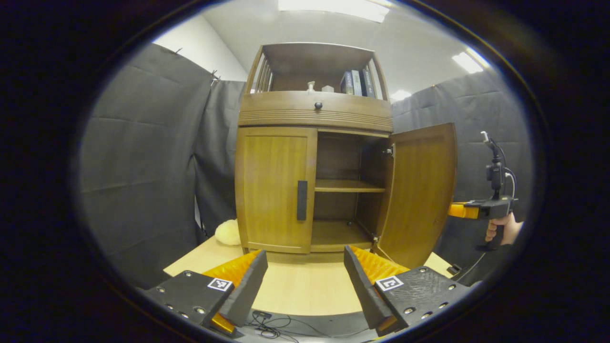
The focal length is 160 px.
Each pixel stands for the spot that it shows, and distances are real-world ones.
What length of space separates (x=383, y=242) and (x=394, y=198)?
0.197 meters

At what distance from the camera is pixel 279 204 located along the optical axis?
501mm

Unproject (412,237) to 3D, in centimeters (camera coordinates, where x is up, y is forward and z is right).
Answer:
(-21.1, 32.5, 31.2)

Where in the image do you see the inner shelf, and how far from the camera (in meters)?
[348, 186], 0.548 meters

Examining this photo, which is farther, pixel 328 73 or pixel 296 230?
pixel 328 73

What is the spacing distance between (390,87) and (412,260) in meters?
1.940

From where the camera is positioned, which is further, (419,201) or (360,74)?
(360,74)

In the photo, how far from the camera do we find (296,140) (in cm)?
48.2

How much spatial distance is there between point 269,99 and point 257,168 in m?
0.283

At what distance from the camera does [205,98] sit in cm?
95.5

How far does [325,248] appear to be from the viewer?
562mm

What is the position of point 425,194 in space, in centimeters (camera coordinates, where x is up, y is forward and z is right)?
(-6.3, 30.7, 31.9)

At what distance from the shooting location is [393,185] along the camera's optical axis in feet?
1.499

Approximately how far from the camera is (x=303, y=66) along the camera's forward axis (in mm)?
706

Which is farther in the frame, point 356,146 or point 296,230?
point 356,146

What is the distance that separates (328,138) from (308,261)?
0.725 m

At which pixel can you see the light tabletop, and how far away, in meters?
[305, 286], 0.392 meters

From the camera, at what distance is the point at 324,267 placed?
1.722 feet

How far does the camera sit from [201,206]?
3.174 feet
